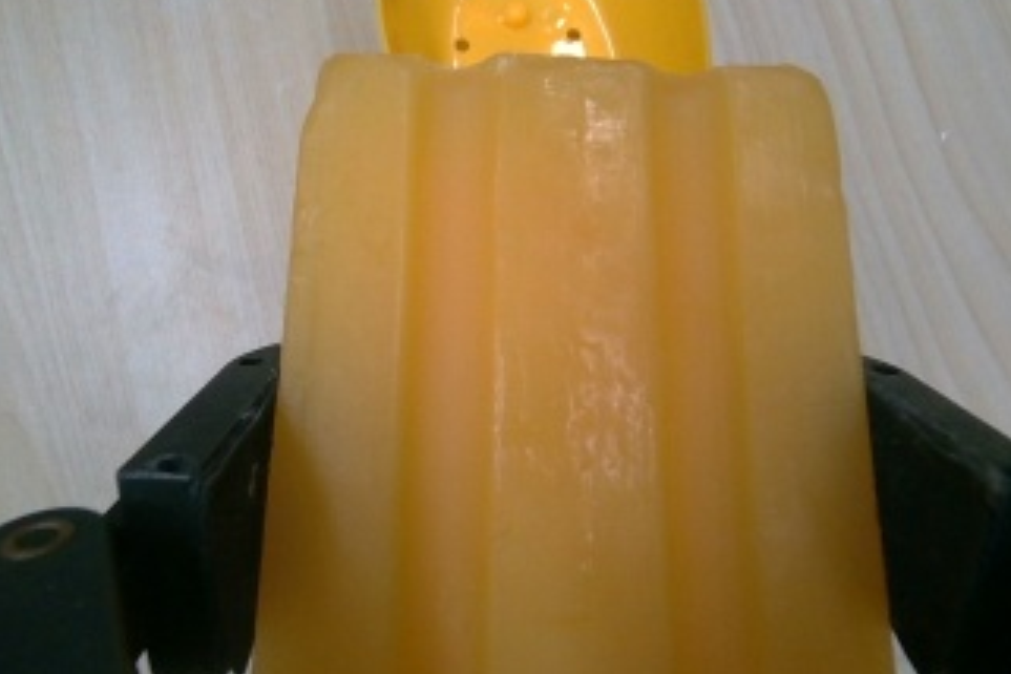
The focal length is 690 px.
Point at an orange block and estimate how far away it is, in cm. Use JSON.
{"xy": [577, 379], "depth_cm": 7.7}
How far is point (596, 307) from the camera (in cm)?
7.8
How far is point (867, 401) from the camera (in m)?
0.081
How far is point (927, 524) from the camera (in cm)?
7.1
